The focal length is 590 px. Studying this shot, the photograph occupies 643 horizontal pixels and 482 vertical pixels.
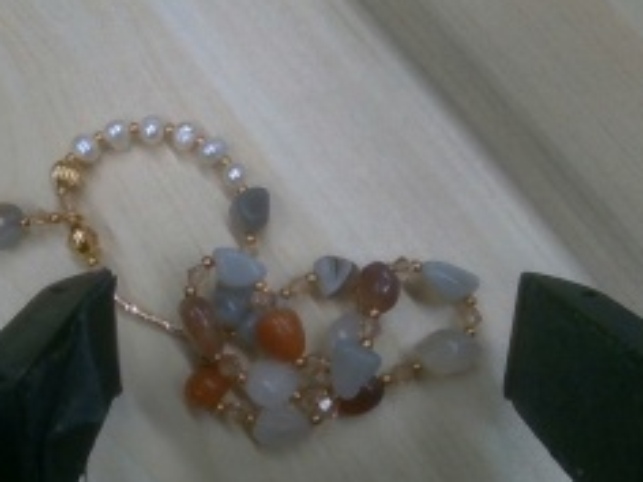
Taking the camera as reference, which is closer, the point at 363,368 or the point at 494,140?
the point at 363,368

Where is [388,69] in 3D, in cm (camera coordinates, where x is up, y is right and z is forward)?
(3.6, 1.3, 12.7)

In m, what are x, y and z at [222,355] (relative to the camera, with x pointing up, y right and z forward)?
(-0.021, -0.018, 0.105)

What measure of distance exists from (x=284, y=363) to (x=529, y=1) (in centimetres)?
9.4

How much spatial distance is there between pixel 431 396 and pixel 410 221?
0.034m

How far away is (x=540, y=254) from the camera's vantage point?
0.121 m

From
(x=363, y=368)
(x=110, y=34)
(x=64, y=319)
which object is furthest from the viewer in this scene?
(x=110, y=34)

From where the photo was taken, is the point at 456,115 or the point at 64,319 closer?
the point at 64,319

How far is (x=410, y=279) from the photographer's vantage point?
0.117m

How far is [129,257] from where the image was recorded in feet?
0.370

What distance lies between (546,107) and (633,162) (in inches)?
0.81

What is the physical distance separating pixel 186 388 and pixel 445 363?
0.157 feet

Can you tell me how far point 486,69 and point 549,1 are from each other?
0.022m

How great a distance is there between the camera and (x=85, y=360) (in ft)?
0.254

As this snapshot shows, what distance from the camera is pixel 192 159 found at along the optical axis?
119mm

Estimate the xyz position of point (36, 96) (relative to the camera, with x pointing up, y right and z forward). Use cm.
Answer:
(3.0, -5.9, 11.9)

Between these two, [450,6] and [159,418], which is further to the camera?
[450,6]

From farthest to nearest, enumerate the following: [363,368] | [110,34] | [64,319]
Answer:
[110,34]
[363,368]
[64,319]

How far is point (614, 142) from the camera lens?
0.128 metres

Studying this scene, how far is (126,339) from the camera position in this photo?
10.9 cm

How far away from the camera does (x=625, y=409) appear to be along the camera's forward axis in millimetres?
72

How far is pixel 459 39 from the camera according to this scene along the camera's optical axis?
0.428 feet
